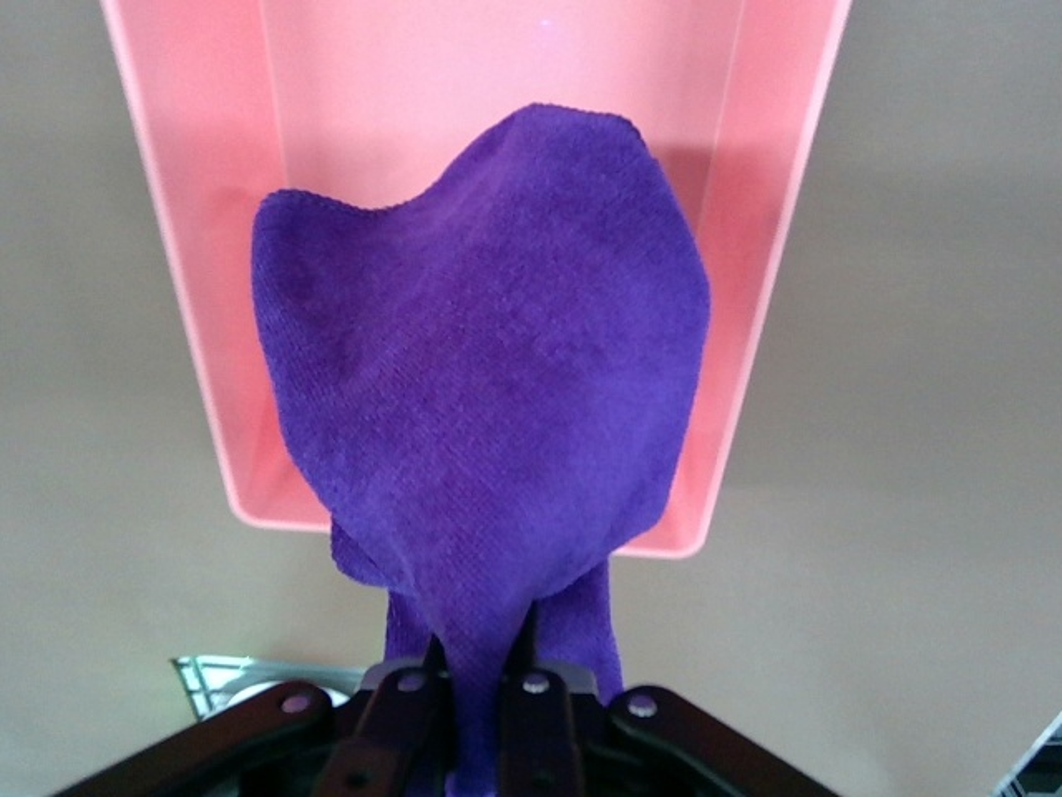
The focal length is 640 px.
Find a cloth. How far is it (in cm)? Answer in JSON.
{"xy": [483, 417], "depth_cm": 14.9}
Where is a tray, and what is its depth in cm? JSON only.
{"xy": [218, 332], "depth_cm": 28.8}
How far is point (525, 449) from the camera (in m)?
0.147
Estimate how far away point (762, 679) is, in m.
0.540
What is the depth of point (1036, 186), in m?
0.321
